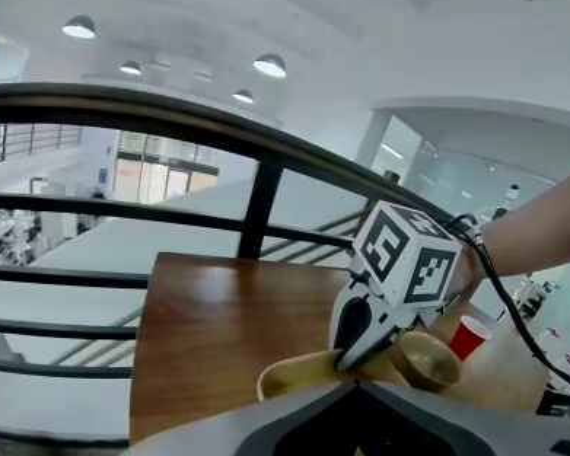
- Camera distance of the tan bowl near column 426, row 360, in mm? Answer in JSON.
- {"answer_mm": 283}
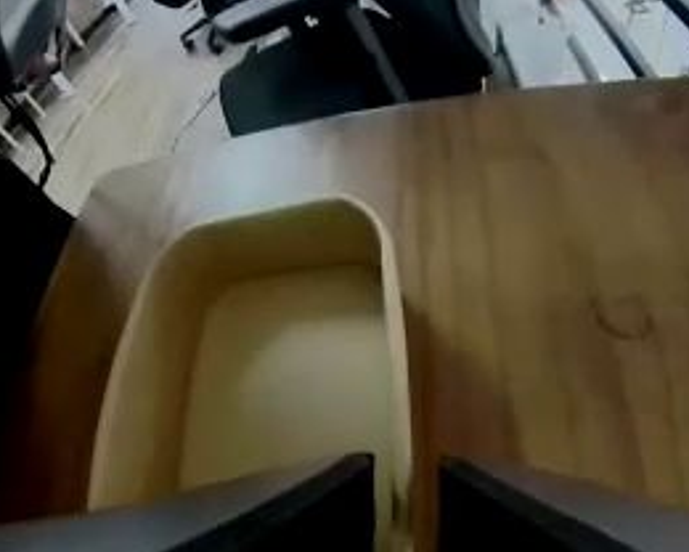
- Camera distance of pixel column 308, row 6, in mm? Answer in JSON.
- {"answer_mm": 422}
